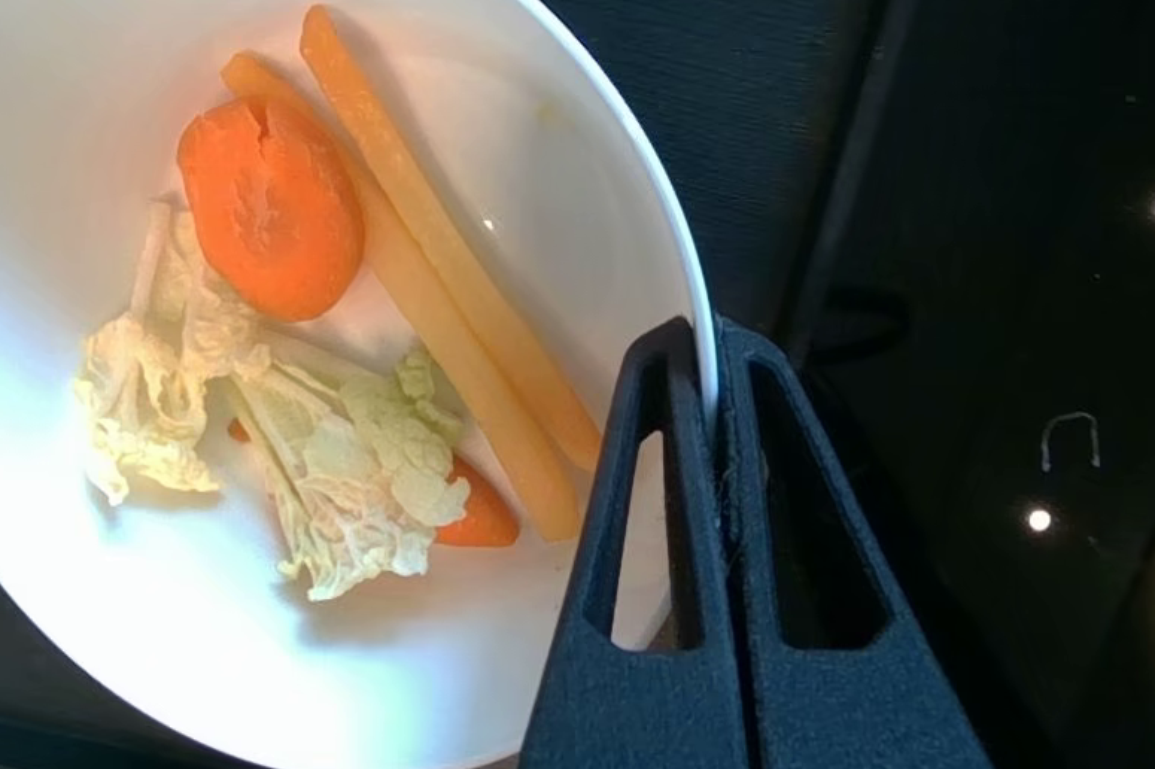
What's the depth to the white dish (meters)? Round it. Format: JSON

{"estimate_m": 0.16}

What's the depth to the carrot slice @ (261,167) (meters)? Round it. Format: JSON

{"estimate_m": 0.15}

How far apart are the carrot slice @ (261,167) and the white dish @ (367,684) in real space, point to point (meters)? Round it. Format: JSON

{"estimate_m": 0.09}

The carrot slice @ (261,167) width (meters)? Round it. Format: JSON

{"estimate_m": 0.03}

